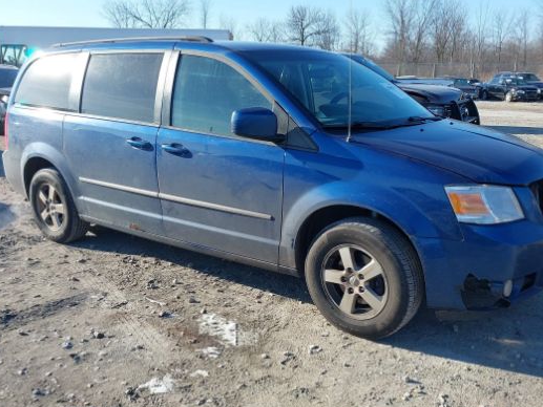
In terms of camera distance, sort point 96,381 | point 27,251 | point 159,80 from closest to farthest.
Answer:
point 96,381 < point 159,80 < point 27,251

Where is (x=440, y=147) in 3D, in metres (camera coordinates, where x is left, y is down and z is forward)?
(-1.07, -0.36, 3.63)

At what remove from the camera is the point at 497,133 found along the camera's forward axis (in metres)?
4.38

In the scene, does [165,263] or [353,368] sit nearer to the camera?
[353,368]

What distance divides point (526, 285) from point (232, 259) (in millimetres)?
2015

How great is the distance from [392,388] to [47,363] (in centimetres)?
202

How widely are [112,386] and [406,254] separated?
1830mm

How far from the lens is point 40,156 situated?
5.48 metres

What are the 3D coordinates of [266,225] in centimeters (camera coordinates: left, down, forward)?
(4, 15, 394)

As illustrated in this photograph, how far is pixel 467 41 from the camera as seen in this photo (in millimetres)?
62302

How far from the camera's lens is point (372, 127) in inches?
156

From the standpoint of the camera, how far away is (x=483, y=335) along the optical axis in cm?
369

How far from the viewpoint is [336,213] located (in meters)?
3.73

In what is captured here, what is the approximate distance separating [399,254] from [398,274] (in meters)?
0.12

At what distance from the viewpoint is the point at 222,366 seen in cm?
342

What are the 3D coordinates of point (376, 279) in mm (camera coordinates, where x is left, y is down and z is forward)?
(-654, 474, 3573)

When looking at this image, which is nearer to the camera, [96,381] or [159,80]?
[96,381]

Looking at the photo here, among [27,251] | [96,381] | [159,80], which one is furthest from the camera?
[27,251]

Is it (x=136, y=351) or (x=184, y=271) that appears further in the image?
(x=184, y=271)

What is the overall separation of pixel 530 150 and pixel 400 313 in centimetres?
151

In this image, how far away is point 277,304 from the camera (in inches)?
166

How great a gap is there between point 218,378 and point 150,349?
1.83 feet

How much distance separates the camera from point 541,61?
180ft
